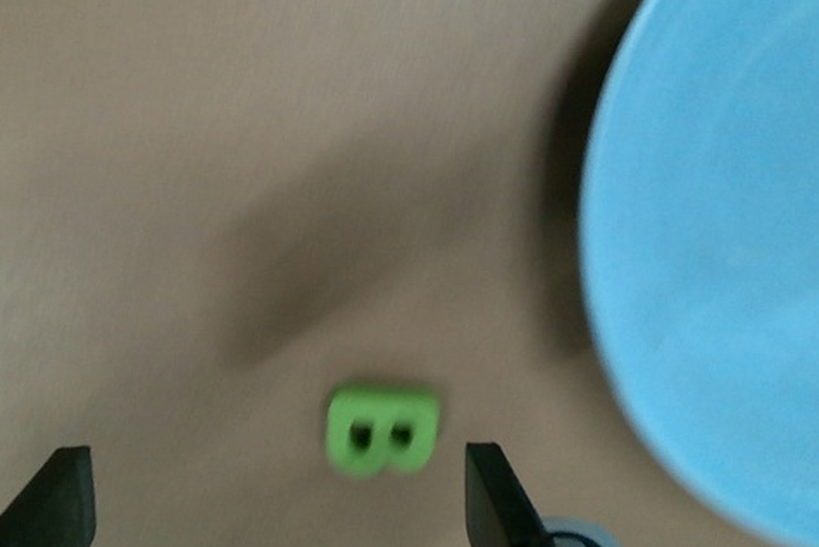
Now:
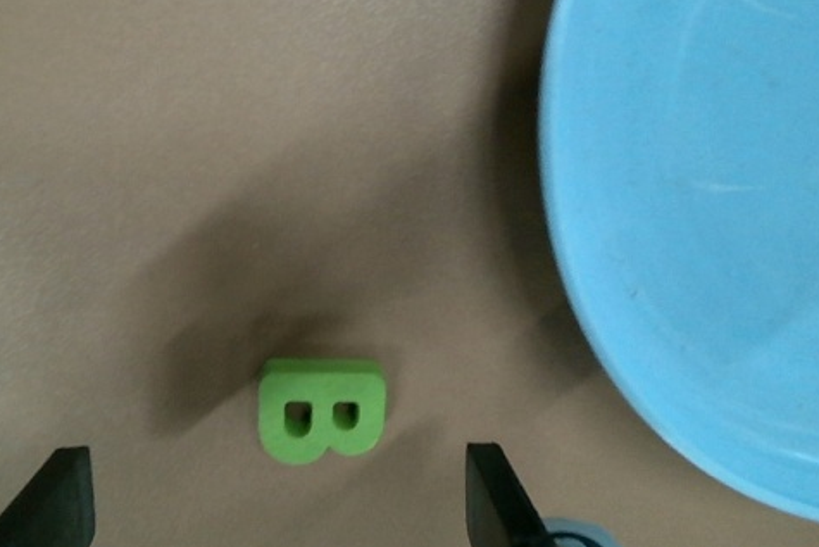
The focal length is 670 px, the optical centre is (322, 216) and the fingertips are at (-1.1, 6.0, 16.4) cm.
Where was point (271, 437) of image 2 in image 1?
[336, 453]
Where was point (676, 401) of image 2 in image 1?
[689, 441]
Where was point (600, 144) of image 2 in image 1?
[634, 212]
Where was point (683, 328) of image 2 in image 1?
[698, 379]
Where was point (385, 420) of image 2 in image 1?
[436, 439]
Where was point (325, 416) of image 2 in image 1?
[383, 435]
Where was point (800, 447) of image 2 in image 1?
[802, 484]
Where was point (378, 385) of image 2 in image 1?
[432, 408]
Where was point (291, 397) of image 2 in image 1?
[356, 417]
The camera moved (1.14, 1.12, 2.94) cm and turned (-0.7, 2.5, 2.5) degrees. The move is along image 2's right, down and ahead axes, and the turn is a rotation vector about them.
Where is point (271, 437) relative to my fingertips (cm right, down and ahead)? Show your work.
Same point in image 1: (336, 453)
Lens distortion: small
Without the rotation = (336, 453) rotated by (0.7, -2.5, -2.5) degrees = (317, 444)
Parallax in x = 317 − 271 = 46 px
Pixels from centre = 317 − 322 = -5 px
Depth = (focal length × move right − pixels from centre × move ahead) / parallax = (670 × 1.14 − (-5) × 2.94) / 46 = (763.8 − (-14.7)) / 46 = 778.5 / 46 = 16.9 cm
Right of the camera = (x − centre x) × depth / focal length = (271 − 322) × 16.9 / 670 = -1.3 cm
Down from the camera = (y − centre y) × depth / focal length = (437 − 216) × 16.9 / 670 = 5.6 cm
From the fingertips = (right, down, depth) − fingertips = (-1.3, 5.6, 16.9) − (-1.1, 6.0, 16.4) = (-0.2, -0.4, 0.5) cm
If I closed now, would that point be between the fingertips? maybe
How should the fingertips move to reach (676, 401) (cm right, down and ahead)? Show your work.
Same point in image 1: (689, 441)
Lens distortion: small
Without the rotation = (689, 441) rotated by (0.7, -2.5, -2.5) degrees = (660, 412)
Parallax in x = 660 − 676 = -16 px
Pixels from centre = 660 − 322 = 338 px
Depth = (focal length × move right − pixels from centre × move ahead) / parallax = (670 × 1.14 − 338 × 2.94) / (-16) = (763.8 − 993.72) / (-16) = -229.92 / (-16) = 14.4 cm
Right of the camera = (x − centre x) × depth / focal length = (676 − 322) × 14.4 / 670 = 7.6 cm
Down from the camera = (y − centre y) × depth / focal length = (401 − 216) × 14.4 / 670 = 4.0 cm
From the fingertips = (right, down, depth) − fingertips = (7.6, 4.0, 14.4) − (-1.1, 6.0, 16.4) = (8.7, -2.0, -2.0) cm
If I closed now, would that point be between the fingertips? no
